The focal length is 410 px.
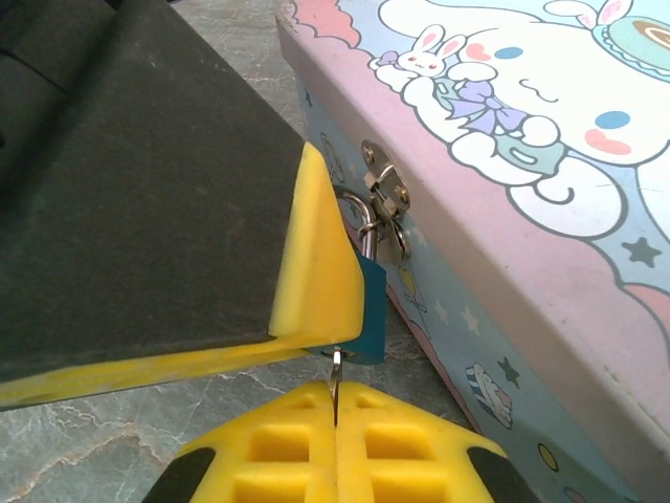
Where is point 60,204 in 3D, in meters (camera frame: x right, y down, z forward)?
(-0.030, -0.005, 0.043)

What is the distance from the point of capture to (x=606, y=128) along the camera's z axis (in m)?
0.090

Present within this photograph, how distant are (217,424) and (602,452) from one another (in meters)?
0.114

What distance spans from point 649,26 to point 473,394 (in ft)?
0.364

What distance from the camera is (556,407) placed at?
3.05 inches

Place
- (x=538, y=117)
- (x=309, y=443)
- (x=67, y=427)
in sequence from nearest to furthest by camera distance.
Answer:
(x=309, y=443) → (x=538, y=117) → (x=67, y=427)

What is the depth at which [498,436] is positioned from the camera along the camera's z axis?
10.9 cm

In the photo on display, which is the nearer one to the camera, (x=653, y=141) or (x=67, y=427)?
(x=653, y=141)

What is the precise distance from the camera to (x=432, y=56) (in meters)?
0.114

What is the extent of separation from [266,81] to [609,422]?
25.4cm

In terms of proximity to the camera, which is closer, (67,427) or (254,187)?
(254,187)

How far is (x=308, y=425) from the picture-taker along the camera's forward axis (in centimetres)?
7.1

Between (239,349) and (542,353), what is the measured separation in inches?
2.13

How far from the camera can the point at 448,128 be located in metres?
0.097

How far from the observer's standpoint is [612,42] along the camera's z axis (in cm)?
10.8

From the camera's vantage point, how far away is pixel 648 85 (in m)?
0.097

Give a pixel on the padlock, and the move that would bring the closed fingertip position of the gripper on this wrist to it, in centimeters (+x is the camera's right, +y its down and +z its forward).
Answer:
(369, 314), offset (0.6, -2.0, 0.1)

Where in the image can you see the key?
(335,368)

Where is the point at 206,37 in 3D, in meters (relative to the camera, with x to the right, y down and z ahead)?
(-0.100, -0.160, 0.308)
